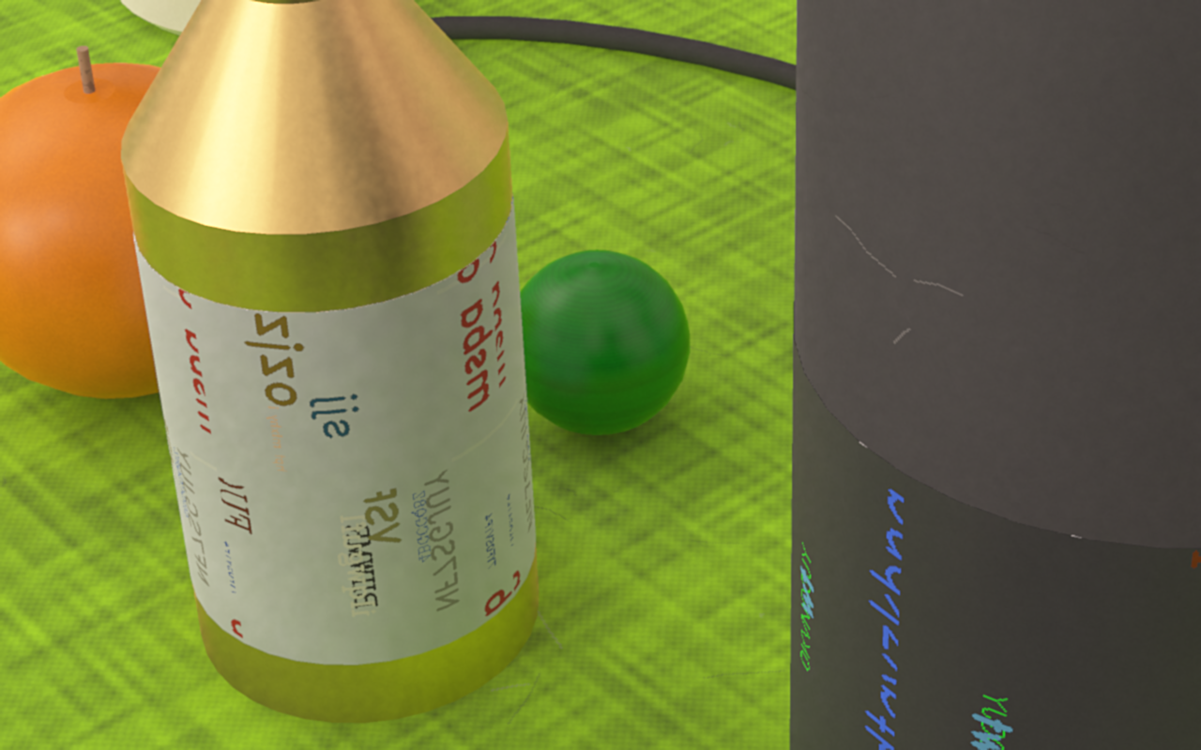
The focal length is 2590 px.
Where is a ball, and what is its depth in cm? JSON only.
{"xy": [601, 341], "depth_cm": 53.5}
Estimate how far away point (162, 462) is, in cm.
55.9
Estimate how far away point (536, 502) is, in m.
0.543
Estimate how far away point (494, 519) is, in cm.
48.0
